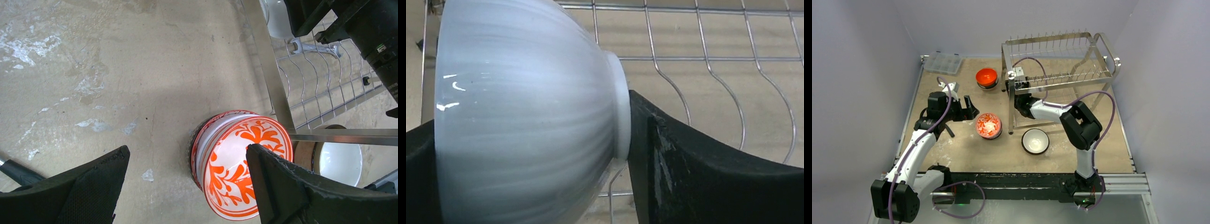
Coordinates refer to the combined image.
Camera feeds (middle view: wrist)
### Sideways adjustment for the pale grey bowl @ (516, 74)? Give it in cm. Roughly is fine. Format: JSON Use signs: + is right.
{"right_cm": -1}

